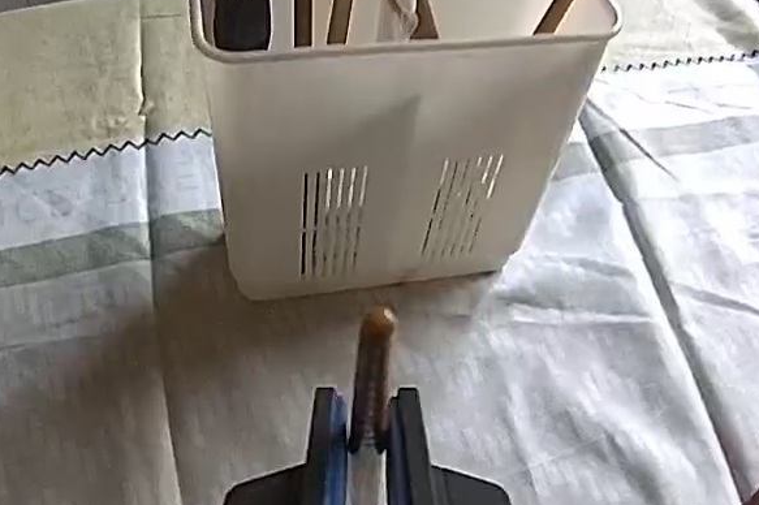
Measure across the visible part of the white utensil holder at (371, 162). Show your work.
True size ~ 13.3 cm
Edges: (213, 125), (589, 82)
Size in pixels = sqrt((589 - 213)**2 + (125 - 82)**2) = 378 px
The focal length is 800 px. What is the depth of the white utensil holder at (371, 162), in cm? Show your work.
Distance from the camera = focal length * true size / size in pixels = 800 * 13.3 / 378 = 28.1 cm
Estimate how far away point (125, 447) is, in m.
0.321
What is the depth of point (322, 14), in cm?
29.3
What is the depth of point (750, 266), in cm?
40.0
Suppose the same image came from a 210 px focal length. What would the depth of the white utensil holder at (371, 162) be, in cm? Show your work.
Distance from the camera = focal length * true size / size in pixels = 210 * 13.3 / 378 = 7.4 cm
